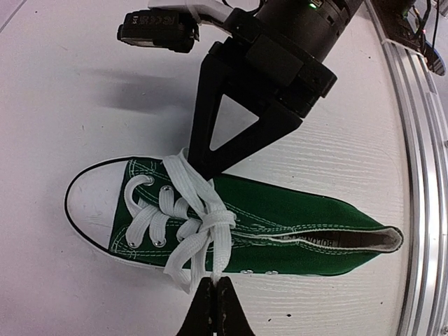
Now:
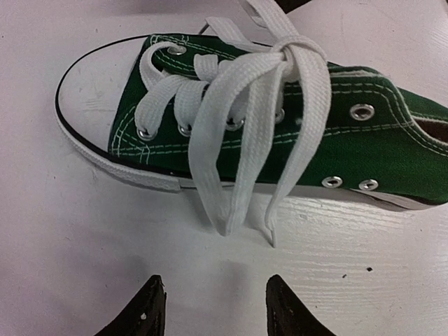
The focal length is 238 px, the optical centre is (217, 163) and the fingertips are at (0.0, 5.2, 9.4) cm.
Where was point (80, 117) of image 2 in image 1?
[87, 227]
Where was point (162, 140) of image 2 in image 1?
[143, 248]
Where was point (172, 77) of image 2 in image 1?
[146, 209]
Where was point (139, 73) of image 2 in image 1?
[125, 204]
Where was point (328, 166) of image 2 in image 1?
[241, 265]
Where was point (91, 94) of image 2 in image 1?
[93, 211]
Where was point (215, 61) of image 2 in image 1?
[172, 202]
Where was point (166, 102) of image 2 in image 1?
[144, 230]
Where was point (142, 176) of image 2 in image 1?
[131, 263]
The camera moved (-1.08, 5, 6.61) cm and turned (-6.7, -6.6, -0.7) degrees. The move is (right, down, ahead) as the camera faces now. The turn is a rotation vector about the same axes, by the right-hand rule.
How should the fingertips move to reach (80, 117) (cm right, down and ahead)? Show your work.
In image 1: (87, 227)
Lens distortion: too large to triangulate
Depth ≈ 10.5 cm
Right of the camera ≈ -6.9 cm
Down from the camera ≈ -2.3 cm
Offset = (right, down, depth) − fingertips = (-6.9, -2.3, 10.5) − (0.0, 5.2, 9.4) = (-6.9, -7.5, 1.1) cm
Would closing now pinch that exact spot? no
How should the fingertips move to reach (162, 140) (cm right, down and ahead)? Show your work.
In image 1: (143, 248)
Lens distortion: too large to triangulate
Depth ≈ 9.8 cm
Right of the camera = (x − centre x) × depth ÷ focal length = (162 − 217) × 9.8 ÷ 238 = -2.3 cm
Down from the camera = (y − centre y) × depth ÷ focal length = (140 − 163) × 9.8 ÷ 238 = -0.9 cm
Offset = (right, down, depth) − fingertips = (-2.3, -0.9, 9.8) − (0.0, 5.2, 9.4) = (-2.3, -6.1, 0.4) cm
Would closing now pinch that exact spot? no
